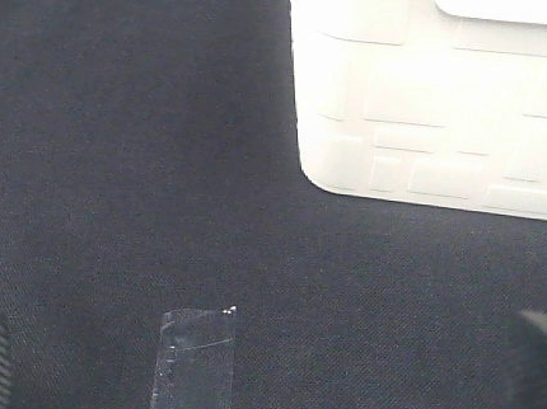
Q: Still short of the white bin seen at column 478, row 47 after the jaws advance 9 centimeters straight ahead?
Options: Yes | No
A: Yes
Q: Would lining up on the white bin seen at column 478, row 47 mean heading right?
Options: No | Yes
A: Yes
